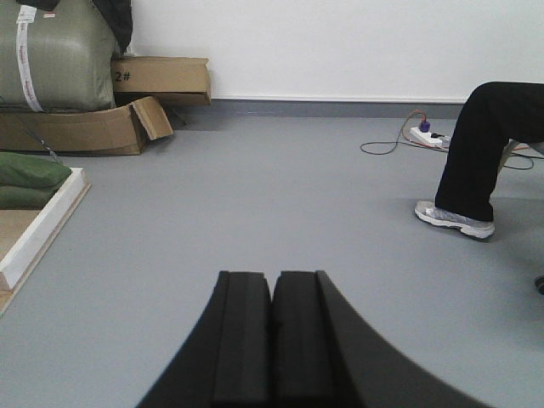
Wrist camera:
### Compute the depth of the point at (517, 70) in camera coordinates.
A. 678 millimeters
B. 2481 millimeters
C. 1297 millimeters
B. 2481 millimeters

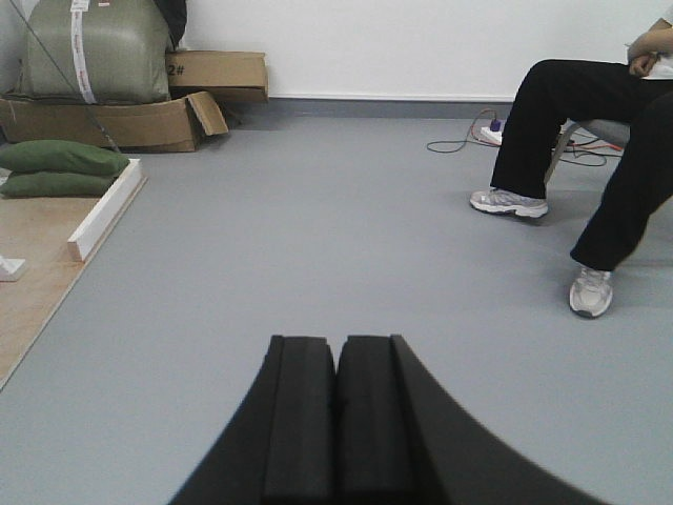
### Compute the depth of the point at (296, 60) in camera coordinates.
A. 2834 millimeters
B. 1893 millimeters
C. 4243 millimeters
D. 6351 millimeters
A. 2834 millimeters

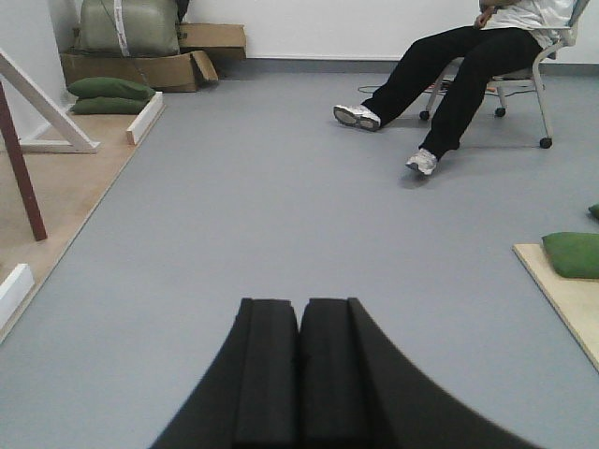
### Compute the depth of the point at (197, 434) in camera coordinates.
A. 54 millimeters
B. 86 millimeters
B. 86 millimeters

